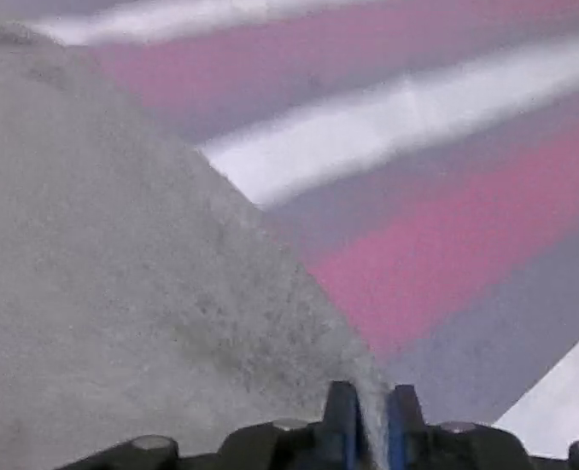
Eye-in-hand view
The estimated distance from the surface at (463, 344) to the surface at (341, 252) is 2.9 in.
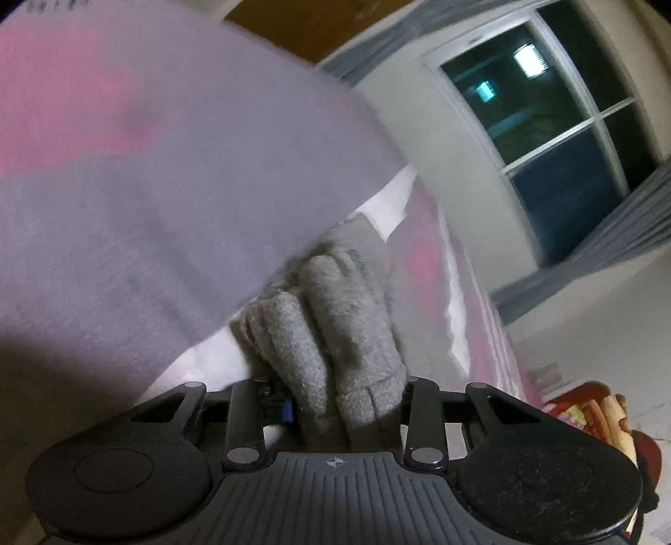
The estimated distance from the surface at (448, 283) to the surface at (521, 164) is 63.9 in.
